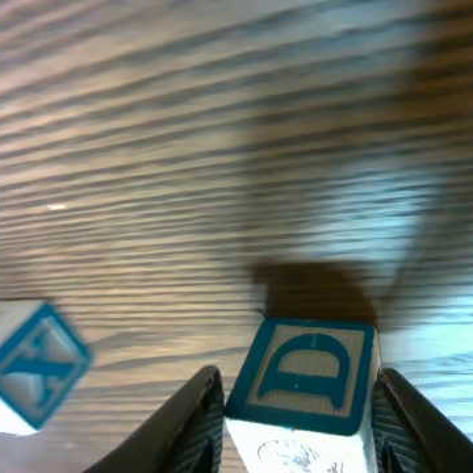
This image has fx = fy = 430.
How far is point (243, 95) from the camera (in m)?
0.078
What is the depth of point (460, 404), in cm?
11.4
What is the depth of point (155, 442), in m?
0.061
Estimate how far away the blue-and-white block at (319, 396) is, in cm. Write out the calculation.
Physical size ≈ 3.0 cm
Opposite edges: (231, 394), (369, 398)
Apparent size = √((369 − 231)² + (398 − 394)²) = 138 px
Distance = focal length × physical size / apparent size = 430 × 3.0 / 138 = 9.3 cm
